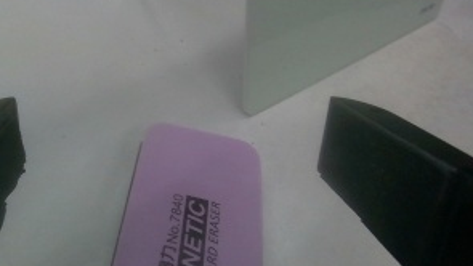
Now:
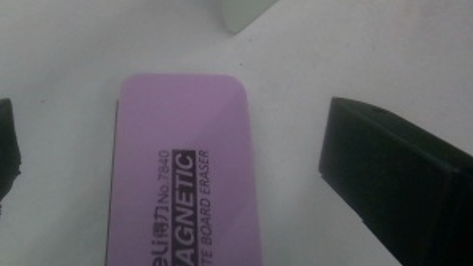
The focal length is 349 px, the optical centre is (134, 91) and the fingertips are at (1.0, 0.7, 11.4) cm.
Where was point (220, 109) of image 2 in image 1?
[235, 168]
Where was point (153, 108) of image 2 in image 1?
[173, 154]
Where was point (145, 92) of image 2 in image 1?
[168, 138]
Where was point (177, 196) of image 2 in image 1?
[186, 239]
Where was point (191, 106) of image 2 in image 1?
[209, 160]
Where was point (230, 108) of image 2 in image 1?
[244, 168]
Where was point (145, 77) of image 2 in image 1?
[169, 126]
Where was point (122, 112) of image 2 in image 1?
[144, 152]
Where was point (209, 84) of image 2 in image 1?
[227, 144]
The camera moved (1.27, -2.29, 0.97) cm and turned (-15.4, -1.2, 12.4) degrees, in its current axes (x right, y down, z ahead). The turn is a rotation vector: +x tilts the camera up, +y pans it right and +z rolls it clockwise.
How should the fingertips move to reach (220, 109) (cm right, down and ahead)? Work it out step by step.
Match in image 1: (235, 168)
Lens distortion: small
Corrected for the turn = (235, 168) rotated by (15.4, 1.2, -12.4) degrees = (245, 50)
Shift in y = 50 - 109 = -59 px
Pixels from centre = 50 - 91 = -41 px
Depth = (focal length * move down - pixels from centre * move ahead) / shift = (349 * (-2.29) - (-41) * 0.97) / (-59) = (-799.21 - (-39.77)) / (-59) = -759.44 / (-59) = 12.9 cm
Right of the camera = (x - centre x) * depth / focal length = (220 - 134) * 12.9 / 349 = 3.2 cm
Down from the camera = (y - centre y) * depth / focal length = (109 - 91) * 12.9 / 349 = 0.7 cm
From the fingertips = (right, down, depth) - fingertips = (3.2, 0.7, 12.9) - (1.0, 0.7, 11.4) = (2.2, 0.0, 1.5) cm
Between the fingers? maybe
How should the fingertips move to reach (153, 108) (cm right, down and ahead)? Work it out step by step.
Match in image 1: (173, 154)
Lens distortion: small
Corrected for the turn = (173, 154) rotated by (15.4, 1.2, -12.4) degrees = (182, 50)
Shift in y = 50 - 108 = -58 px
Pixels from centre = 50 - 91 = -41 px
Depth = (focal length * move down - pixels from centre * move ahead) / shift = (349 * (-2.29) - (-41) * 0.97) / (-58) = (-799.21 - (-39.77)) / (-58) = -759.44 / (-58) = 13.1 cm
Right of the camera = (x - centre x) * depth / focal length = (153 - 134) * 13.1 / 349 = 0.7 cm
Down from the camera = (y - centre y) * depth / focal length = (108 - 91) * 13.1 / 349 = 0.6 cm
From the fingertips = (right, down, depth) - fingertips = (0.7, 0.6, 13.1) - (1.0, 0.7, 11.4) = (-0.3, -0.1, 1.7) cm
Between the fingers? no
